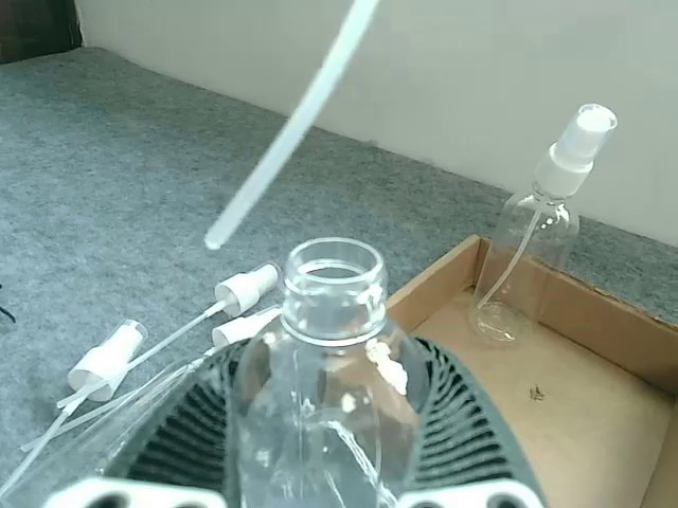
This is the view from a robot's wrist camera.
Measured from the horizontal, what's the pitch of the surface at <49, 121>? approximately 0 deg
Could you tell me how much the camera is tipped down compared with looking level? approximately 38 deg
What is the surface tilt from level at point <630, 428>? approximately 1 deg
